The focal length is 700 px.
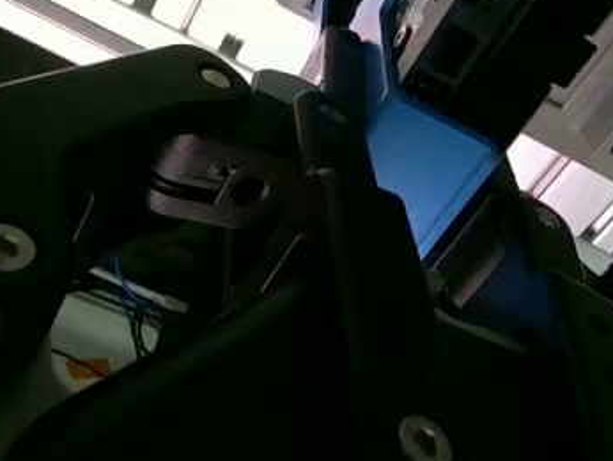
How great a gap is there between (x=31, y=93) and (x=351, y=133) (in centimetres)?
4.8

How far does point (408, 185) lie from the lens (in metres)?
0.131

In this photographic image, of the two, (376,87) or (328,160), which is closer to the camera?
(328,160)

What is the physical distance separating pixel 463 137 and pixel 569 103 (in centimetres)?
18.6

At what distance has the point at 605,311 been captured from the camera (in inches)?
3.83

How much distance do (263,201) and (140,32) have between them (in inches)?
8.41

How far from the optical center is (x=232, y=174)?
11.0cm

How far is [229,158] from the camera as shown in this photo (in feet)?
0.356

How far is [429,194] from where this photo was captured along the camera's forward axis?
0.431 feet

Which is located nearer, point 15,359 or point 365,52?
point 15,359

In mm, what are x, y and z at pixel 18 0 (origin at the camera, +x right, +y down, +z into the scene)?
(-122, -97, 294)

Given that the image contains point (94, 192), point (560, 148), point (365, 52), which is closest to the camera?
point (94, 192)

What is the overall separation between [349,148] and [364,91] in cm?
3.0

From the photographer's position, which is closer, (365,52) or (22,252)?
(22,252)

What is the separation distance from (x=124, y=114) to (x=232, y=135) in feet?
0.071

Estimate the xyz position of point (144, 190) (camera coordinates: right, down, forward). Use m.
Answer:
(-0.024, -0.006, 0.108)

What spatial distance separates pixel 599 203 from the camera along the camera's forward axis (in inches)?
13.17

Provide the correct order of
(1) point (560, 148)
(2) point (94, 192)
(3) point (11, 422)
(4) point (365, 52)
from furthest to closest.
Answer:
(1) point (560, 148) > (4) point (365, 52) > (2) point (94, 192) > (3) point (11, 422)

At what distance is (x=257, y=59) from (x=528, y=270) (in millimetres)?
218

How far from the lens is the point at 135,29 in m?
0.299

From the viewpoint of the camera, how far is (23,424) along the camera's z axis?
0.069 metres

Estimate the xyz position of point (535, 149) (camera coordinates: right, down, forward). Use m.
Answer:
(0.107, -0.037, 0.319)

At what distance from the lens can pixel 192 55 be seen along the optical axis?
0.115 meters
